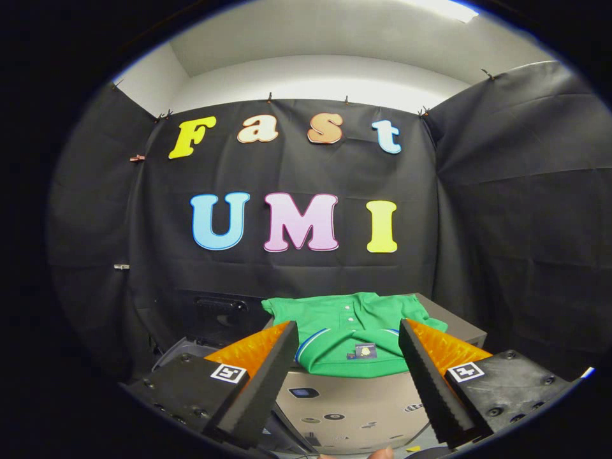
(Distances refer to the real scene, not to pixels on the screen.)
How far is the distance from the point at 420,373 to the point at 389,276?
0.992m

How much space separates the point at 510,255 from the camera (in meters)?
0.499

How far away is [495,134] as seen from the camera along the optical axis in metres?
0.520

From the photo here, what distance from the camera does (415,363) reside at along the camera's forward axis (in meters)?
0.078

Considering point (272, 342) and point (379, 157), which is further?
point (379, 157)

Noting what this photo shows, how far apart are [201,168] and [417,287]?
141.2cm

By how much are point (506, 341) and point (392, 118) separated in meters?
1.556

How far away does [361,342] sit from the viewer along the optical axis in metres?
0.268

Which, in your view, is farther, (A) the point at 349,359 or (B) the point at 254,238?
(B) the point at 254,238

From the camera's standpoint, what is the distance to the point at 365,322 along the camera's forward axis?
1.062ft

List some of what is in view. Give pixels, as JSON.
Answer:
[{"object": "box", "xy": [346, 401]}]

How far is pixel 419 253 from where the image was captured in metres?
0.976

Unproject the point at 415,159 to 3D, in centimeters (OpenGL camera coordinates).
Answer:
(62.4, 49.3, -104.7)

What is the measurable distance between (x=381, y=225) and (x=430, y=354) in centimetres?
100.5

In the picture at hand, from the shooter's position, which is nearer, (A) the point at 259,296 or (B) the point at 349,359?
(B) the point at 349,359

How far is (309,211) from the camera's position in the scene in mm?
1025

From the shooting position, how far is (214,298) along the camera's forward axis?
1.887 ft

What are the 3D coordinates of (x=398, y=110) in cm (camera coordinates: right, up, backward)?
(56.3, 93.8, -109.1)
